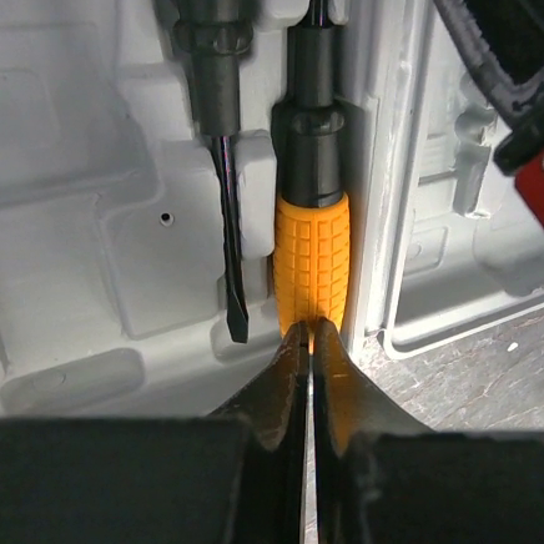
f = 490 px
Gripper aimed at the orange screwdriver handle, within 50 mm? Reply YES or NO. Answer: YES
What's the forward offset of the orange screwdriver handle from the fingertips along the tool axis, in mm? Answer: 8
